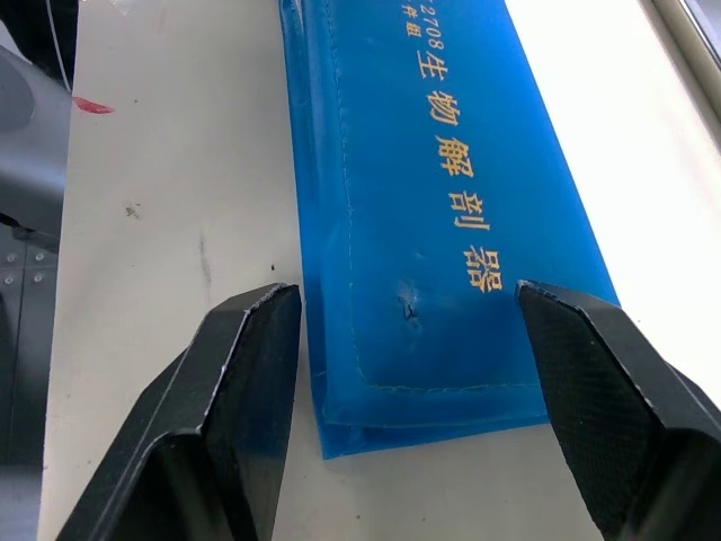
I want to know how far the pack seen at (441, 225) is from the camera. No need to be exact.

11 cm

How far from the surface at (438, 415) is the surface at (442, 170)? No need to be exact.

6 cm

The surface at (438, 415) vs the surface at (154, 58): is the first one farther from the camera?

nope

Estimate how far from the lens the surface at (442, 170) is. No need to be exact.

11 cm

